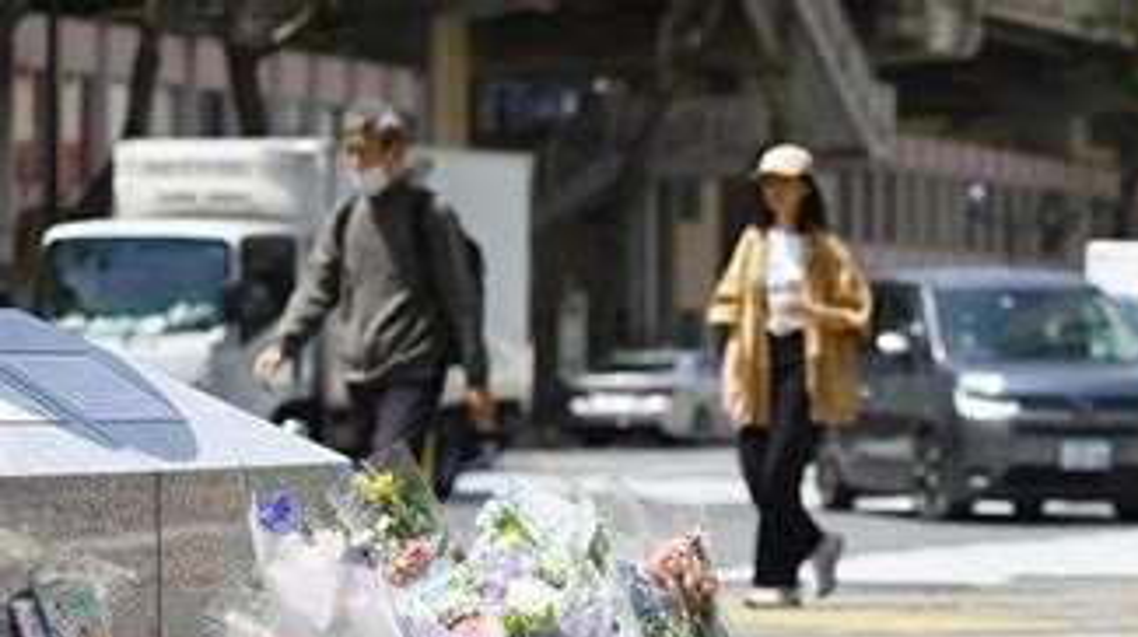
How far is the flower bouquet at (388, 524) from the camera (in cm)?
1574.0
